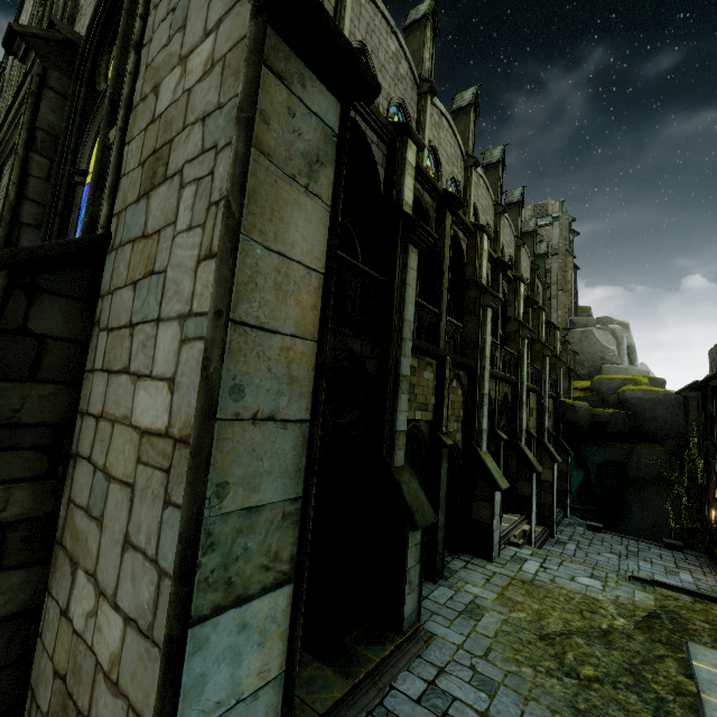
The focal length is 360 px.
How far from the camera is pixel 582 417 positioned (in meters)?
27.2

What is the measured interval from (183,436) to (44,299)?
2.41 m

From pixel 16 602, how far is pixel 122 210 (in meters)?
3.86

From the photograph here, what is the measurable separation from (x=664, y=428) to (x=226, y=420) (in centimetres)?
3554

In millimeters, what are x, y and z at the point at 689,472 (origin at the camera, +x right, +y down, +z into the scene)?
(22177, 7617, 24016)

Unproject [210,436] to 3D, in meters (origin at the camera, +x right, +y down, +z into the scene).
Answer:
(-0.85, 0.44, 2.04)

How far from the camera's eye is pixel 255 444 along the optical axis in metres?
2.33

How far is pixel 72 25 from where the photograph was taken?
7719 millimetres

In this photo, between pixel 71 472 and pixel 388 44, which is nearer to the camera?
pixel 71 472

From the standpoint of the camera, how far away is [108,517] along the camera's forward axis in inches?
112

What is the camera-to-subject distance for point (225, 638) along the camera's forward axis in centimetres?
215

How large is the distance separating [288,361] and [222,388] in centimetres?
54

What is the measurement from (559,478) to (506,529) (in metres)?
14.9

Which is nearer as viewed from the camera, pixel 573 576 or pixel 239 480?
pixel 239 480

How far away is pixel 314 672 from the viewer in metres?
6.07

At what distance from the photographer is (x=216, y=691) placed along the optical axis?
2096mm

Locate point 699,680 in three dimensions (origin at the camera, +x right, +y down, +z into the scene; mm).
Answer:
(6390, 6033, 6715)

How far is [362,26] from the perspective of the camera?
13.5m

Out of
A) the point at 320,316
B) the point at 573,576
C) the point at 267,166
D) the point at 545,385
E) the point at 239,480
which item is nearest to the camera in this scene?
the point at 239,480

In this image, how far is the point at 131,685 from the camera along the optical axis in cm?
229

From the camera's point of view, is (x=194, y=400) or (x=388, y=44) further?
(x=388, y=44)

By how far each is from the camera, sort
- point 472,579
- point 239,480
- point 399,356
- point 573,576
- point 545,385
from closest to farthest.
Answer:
point 239,480 → point 399,356 → point 472,579 → point 573,576 → point 545,385

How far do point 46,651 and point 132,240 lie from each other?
381 cm
